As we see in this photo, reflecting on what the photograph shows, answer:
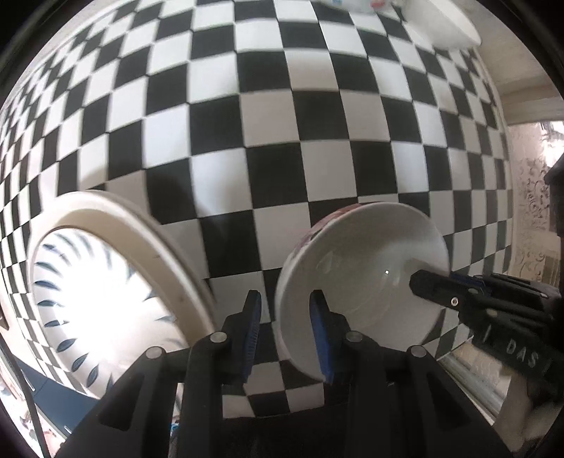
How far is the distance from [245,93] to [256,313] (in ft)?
0.502

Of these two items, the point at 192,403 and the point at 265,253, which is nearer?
the point at 192,403

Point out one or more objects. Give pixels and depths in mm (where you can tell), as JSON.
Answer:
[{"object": "patterned wall", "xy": [529, 197]}, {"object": "checkered cloth", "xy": [275, 148], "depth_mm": 147}]

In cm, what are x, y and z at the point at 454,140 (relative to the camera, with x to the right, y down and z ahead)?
(19.5, -11.2, 16.8)

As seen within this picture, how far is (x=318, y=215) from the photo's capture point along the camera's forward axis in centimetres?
15.9

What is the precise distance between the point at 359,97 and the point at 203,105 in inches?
5.06

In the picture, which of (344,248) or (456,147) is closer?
(344,248)

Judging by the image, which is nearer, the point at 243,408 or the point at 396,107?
the point at 396,107

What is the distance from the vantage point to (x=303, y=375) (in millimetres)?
182

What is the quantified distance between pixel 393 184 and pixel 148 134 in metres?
0.207

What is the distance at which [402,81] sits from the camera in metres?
0.150

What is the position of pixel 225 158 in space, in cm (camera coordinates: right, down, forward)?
(-4.2, -5.8, 14.3)

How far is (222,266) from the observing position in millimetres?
155

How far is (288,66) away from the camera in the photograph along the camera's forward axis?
13.6 centimetres

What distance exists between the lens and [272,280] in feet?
0.531

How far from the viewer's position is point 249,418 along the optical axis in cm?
18.3

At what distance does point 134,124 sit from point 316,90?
15.2cm

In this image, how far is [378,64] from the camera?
14.4 cm
